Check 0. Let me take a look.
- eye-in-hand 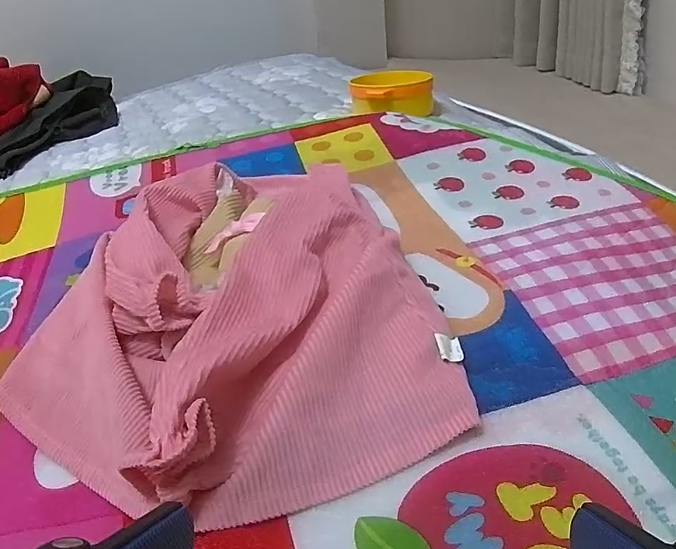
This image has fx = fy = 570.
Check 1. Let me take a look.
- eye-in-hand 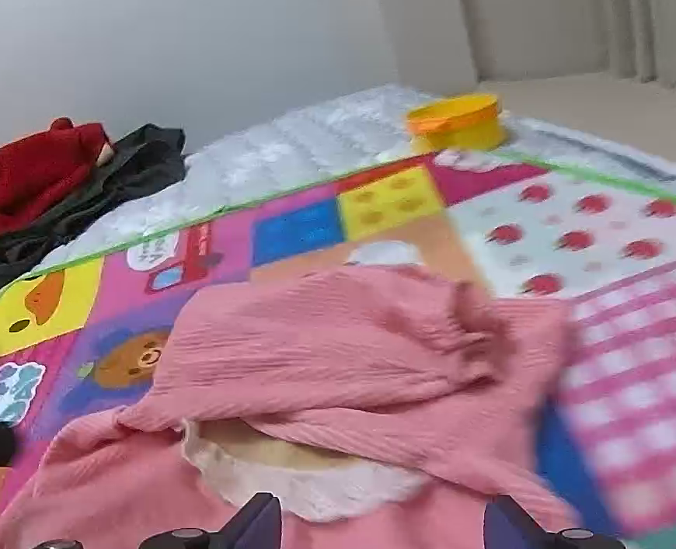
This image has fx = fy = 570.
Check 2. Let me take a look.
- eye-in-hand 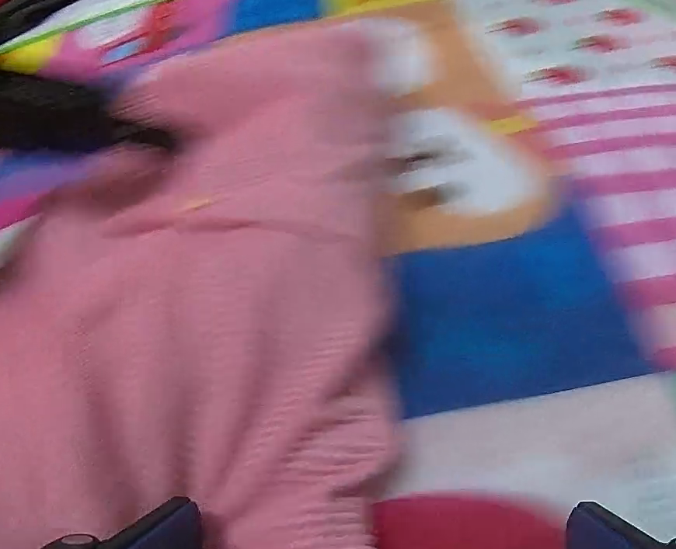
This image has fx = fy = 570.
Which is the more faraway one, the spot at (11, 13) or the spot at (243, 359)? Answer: the spot at (11, 13)
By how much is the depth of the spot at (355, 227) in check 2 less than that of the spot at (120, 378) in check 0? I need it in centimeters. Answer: 14.3 cm
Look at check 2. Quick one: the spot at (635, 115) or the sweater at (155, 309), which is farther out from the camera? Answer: the spot at (635, 115)
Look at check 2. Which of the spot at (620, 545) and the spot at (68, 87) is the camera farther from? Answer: the spot at (68, 87)
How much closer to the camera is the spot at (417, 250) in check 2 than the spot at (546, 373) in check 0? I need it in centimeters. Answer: 13.0 cm
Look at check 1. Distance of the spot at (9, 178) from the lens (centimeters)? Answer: 100.2 cm
